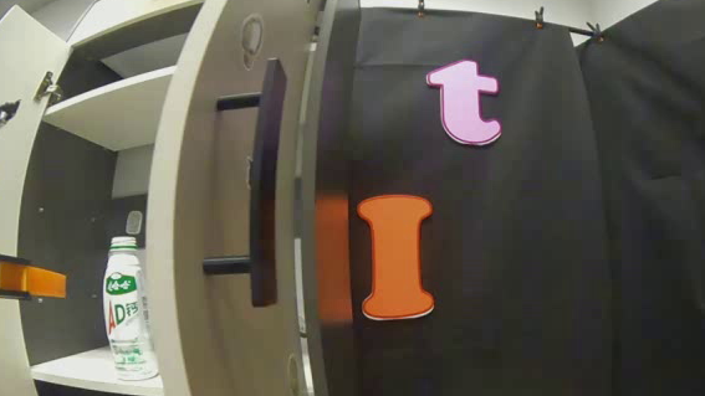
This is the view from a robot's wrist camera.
Pixel (x=290, y=286) — depth, in m?
0.374
Pixel (x=179, y=256) and pixel (x=384, y=278): distance, in m?
0.700
Which is at less depth: pixel (x=384, y=278) or pixel (x=179, y=256)?
pixel (x=179, y=256)
Checking: how far is pixel (x=455, y=27) from my camera right now, in m?
1.058
farther from camera: pixel (x=248, y=196) or pixel (x=664, y=392)?
pixel (x=664, y=392)
Estimate the camera's range to pixel (x=611, y=351). I need it in m.
0.750
How distant is pixel (x=455, y=27) from pixel (x=248, y=196), in m?
1.040
Give an estimate of the distance between pixel (x=290, y=286) and pixel (x=611, y=351). I need it in m.
0.857
